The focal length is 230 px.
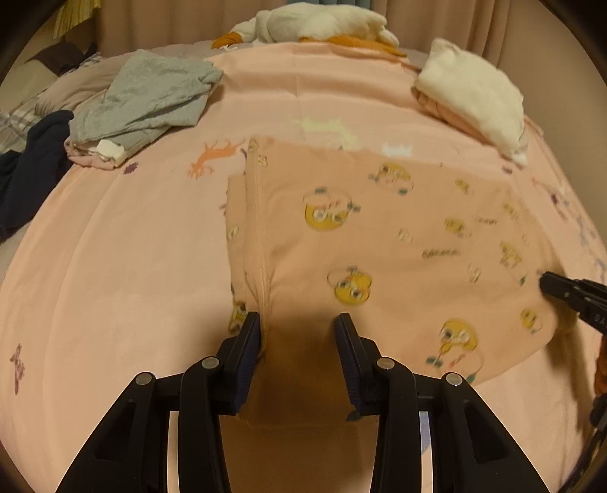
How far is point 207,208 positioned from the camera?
0.613 feet

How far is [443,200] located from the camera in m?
0.19

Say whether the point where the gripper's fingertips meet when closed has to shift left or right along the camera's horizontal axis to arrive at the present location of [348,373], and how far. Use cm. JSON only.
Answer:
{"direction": "right", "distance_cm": 1.9}

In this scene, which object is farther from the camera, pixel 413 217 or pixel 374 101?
pixel 374 101

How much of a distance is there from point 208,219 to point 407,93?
430 millimetres

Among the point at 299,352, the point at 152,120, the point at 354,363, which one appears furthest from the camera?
the point at 152,120

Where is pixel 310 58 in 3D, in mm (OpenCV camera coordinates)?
(17, -386, 324)

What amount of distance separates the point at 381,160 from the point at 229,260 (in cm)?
17.8

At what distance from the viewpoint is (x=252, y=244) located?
0.15 meters

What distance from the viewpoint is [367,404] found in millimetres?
63

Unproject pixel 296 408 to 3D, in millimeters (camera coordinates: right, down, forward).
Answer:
(-3, 75, 101)

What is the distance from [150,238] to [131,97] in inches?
12.49

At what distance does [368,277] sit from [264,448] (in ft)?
0.38

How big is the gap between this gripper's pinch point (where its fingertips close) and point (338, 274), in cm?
3.5

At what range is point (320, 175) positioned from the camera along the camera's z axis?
193 mm

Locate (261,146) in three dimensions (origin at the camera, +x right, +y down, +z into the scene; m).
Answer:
(-0.040, -0.113, 0.211)

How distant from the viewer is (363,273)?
0.14 metres

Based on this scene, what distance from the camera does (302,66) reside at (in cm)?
32.0

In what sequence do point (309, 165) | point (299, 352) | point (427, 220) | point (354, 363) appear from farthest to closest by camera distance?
point (309, 165)
point (427, 220)
point (299, 352)
point (354, 363)

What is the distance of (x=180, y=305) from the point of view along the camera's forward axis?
0.14m

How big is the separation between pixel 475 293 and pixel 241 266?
0.579 feet

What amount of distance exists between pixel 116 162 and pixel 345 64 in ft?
1.41

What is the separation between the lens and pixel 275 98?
340 mm

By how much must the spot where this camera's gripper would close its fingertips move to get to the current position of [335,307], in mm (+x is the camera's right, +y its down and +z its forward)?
(18, -9, -4)

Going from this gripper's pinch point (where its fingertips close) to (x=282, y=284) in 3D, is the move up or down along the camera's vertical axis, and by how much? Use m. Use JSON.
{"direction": "up", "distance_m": 0.021}

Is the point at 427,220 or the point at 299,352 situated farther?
the point at 427,220

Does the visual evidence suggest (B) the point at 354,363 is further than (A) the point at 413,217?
No
